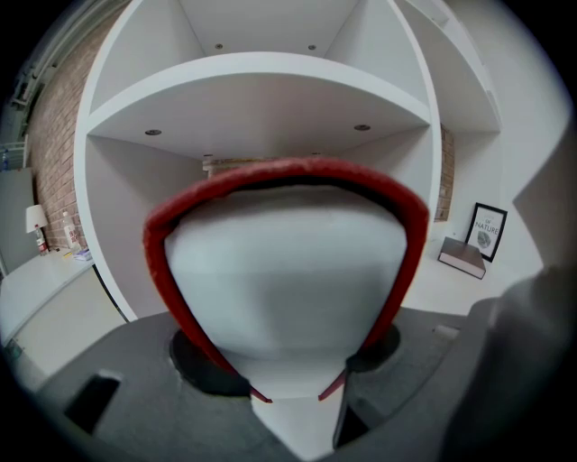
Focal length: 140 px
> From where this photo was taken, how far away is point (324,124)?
10.2 cm
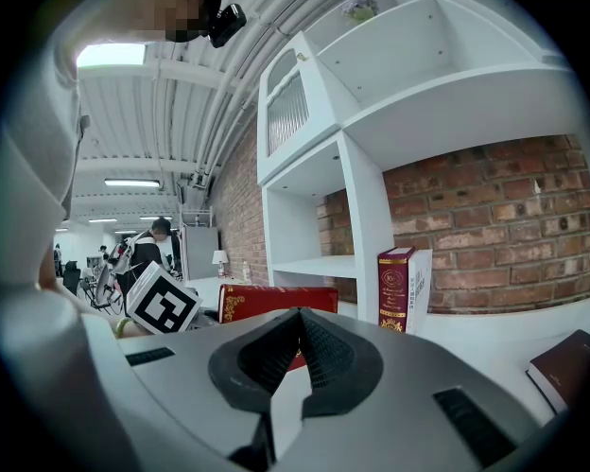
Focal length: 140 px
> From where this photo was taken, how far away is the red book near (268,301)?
21.4 cm
